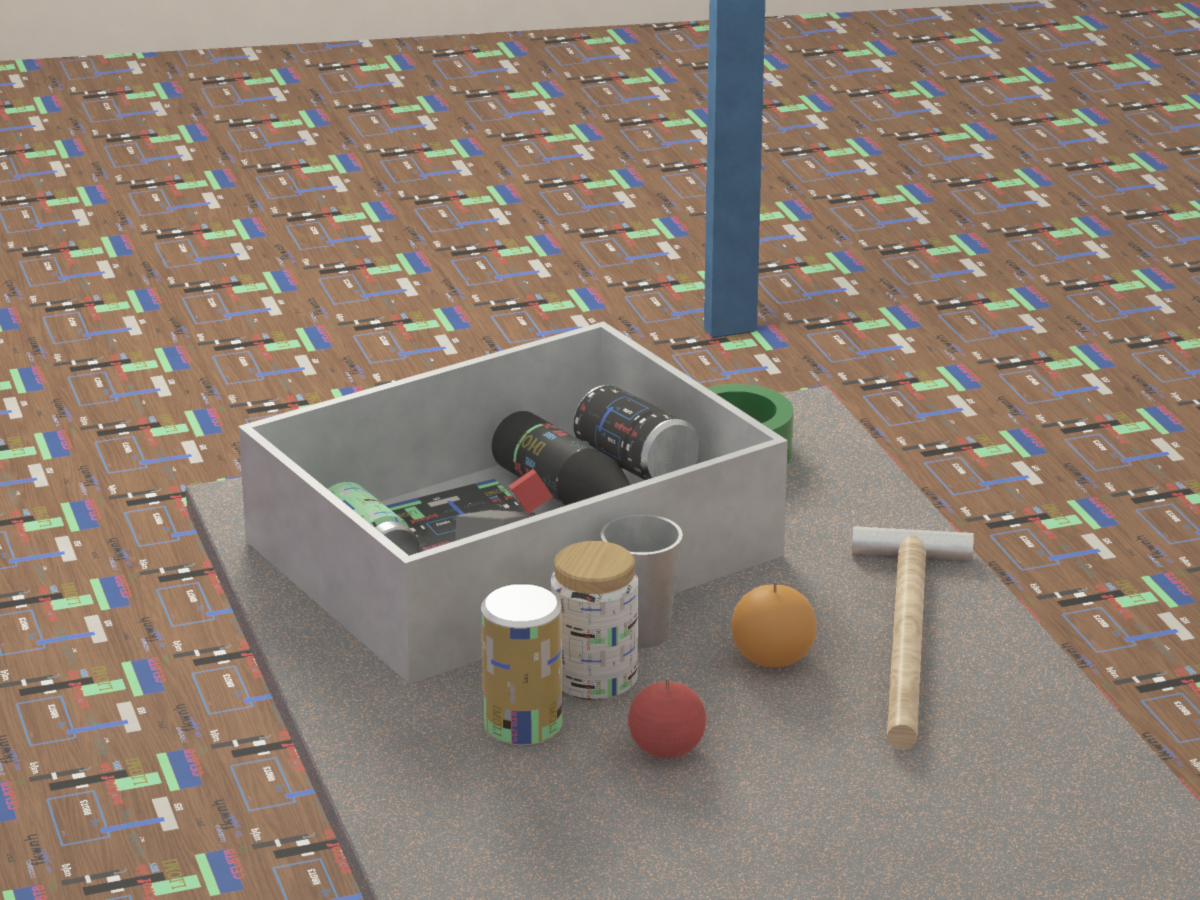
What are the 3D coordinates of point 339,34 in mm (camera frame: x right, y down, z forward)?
(-505, -806, 6024)

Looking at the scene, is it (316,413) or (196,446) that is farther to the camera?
(196,446)

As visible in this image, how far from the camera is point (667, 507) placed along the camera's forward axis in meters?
2.757

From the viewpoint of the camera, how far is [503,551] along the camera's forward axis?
105.08 inches

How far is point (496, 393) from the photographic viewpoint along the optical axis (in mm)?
2978

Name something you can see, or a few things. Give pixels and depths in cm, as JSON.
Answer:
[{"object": "hammer", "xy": [908, 611], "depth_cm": 272.6}, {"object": "can", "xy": [522, 665], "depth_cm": 254.1}]

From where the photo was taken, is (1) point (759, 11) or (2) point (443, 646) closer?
(2) point (443, 646)

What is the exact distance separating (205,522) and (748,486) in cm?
51.9

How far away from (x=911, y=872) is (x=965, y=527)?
1.930 metres

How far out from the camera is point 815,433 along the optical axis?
121.25 inches

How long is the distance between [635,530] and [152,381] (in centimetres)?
212.8

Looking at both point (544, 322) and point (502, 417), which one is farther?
point (544, 322)

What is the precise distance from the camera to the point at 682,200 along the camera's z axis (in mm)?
5340

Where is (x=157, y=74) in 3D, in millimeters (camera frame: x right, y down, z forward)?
(-836, -710, 5872)

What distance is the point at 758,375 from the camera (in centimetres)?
474.4

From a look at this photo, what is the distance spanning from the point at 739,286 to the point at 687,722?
7.696ft

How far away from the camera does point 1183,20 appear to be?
613.1cm

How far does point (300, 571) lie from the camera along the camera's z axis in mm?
2802
